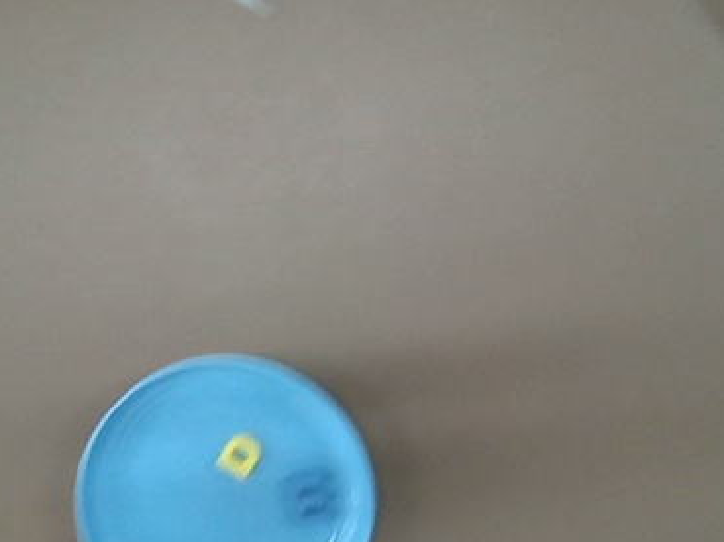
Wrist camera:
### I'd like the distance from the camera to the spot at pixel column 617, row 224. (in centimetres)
53.6 centimetres

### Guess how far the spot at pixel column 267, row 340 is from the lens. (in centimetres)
51.6 centimetres

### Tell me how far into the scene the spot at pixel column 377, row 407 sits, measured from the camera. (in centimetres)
52.5 centimetres

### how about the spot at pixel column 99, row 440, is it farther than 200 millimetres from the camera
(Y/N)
Y

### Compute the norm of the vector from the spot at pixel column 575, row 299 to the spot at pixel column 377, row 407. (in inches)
6.0 inches

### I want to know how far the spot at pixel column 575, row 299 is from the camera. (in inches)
21.1 inches

